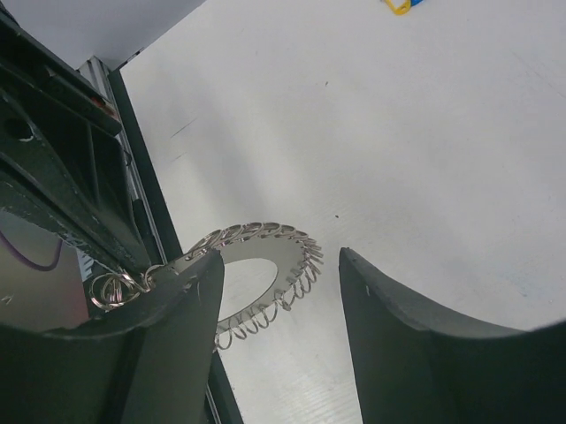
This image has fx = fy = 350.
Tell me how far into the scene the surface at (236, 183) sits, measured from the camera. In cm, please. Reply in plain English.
Approximately 44.6 cm.
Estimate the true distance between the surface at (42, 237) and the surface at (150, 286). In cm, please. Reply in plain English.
Looks like 50.5 cm.
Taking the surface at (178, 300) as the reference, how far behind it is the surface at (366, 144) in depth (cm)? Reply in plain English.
That's about 30.7 cm.
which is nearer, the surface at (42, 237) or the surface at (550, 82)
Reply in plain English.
That's the surface at (550, 82).
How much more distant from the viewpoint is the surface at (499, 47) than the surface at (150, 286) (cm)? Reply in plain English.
The surface at (499, 47) sits 20.6 cm further back.
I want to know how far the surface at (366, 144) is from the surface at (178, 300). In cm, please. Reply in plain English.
approx 34.7 cm
